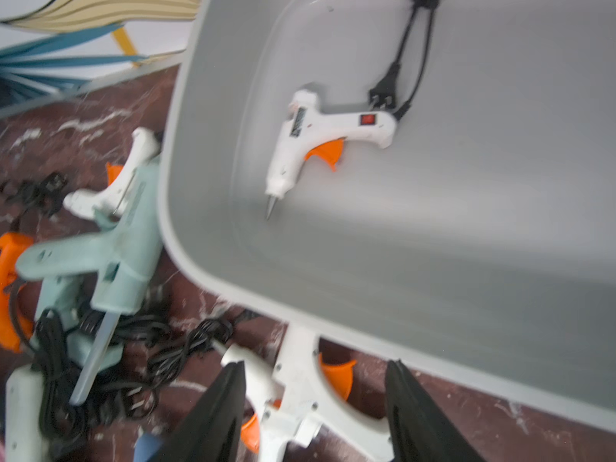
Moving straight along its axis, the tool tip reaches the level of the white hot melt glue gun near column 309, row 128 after 0.201 m.
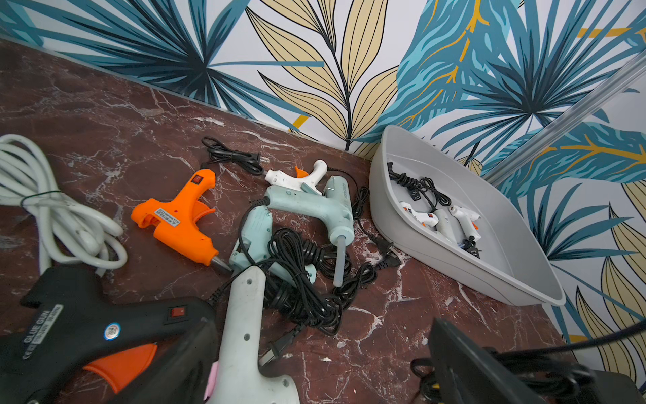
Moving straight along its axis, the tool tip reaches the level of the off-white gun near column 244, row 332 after 0.081 m.
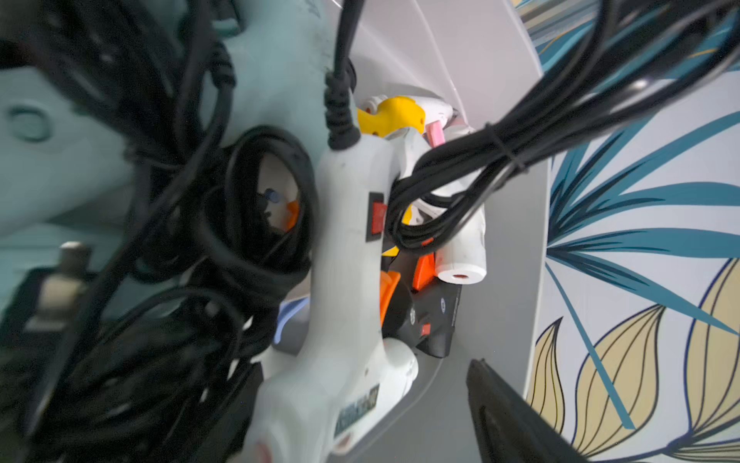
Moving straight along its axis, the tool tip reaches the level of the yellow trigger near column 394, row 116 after 0.132 m.
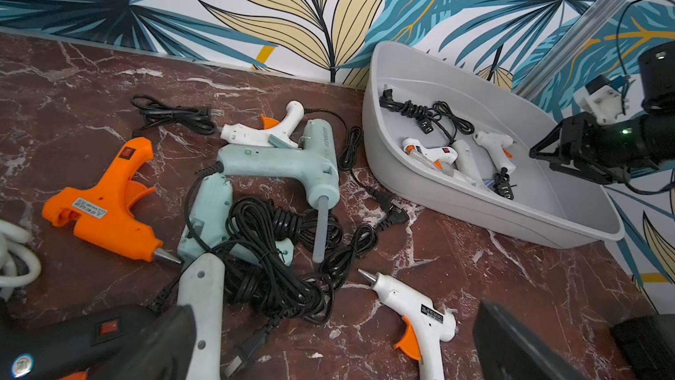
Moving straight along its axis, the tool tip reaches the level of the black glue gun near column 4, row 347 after 0.055 m.
